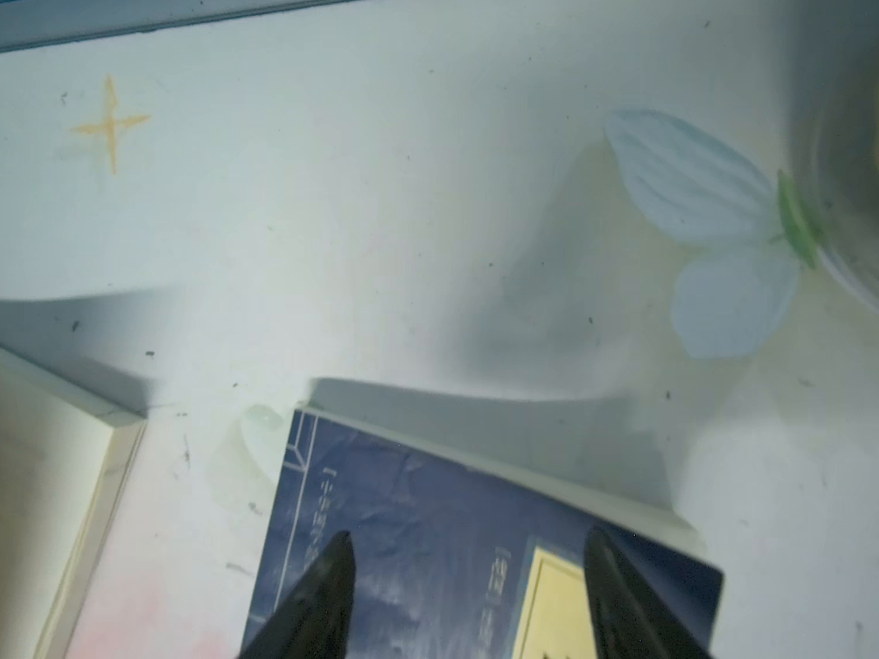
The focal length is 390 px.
camera-to-book at column 54, row 441 distance (centimeters)	13.8
the book at column 54, row 441 lateral displacement from the fingertips (centimeters)	left by 14.1
